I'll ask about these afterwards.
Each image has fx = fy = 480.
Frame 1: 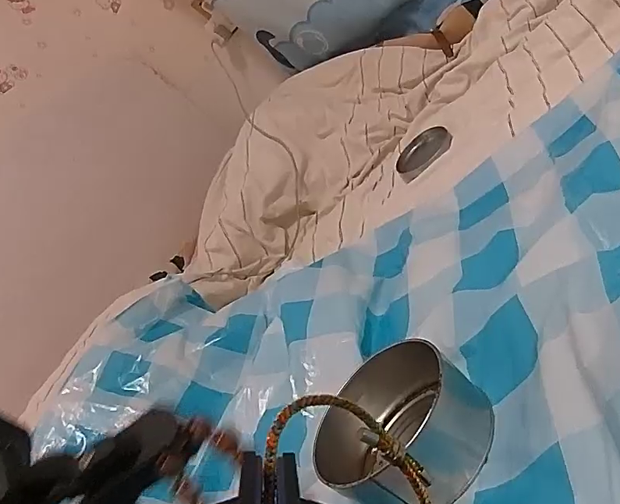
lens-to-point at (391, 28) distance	99.7 centimetres
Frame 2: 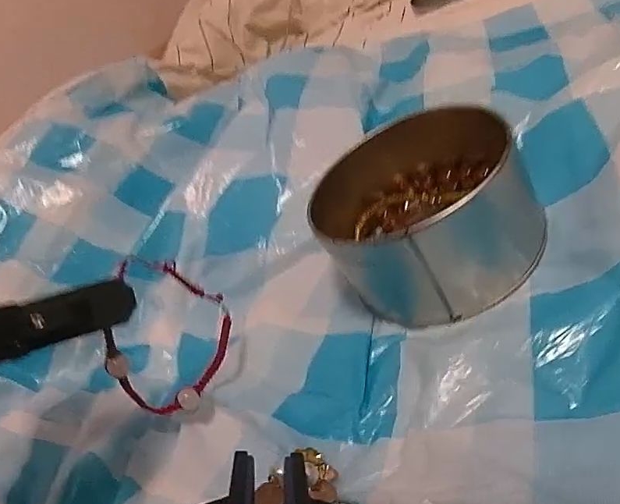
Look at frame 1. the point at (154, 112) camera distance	124.8 centimetres
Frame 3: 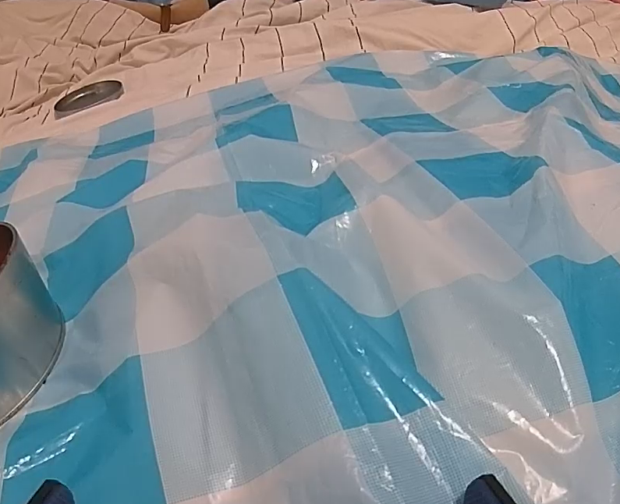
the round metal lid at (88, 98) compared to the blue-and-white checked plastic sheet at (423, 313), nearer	The blue-and-white checked plastic sheet
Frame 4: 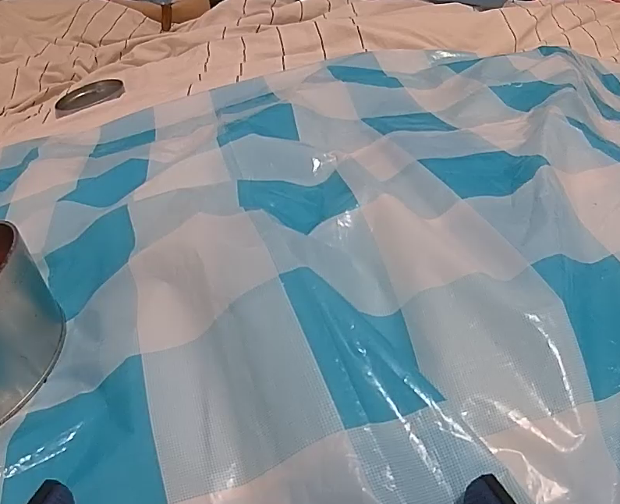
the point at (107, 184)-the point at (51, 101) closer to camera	The point at (107, 184)
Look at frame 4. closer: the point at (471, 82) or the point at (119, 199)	The point at (119, 199)
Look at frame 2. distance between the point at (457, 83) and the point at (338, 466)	28.3 centimetres
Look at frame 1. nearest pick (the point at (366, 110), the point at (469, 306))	The point at (469, 306)
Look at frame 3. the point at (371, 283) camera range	16.2 centimetres
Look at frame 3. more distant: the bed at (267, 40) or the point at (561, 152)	The bed at (267, 40)
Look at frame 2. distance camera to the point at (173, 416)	22.4 centimetres
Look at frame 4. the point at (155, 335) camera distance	15.7 centimetres
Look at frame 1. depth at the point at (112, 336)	59.4 centimetres
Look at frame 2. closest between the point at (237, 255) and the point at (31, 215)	The point at (237, 255)
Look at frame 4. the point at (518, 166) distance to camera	23.3 centimetres
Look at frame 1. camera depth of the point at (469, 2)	85.9 centimetres
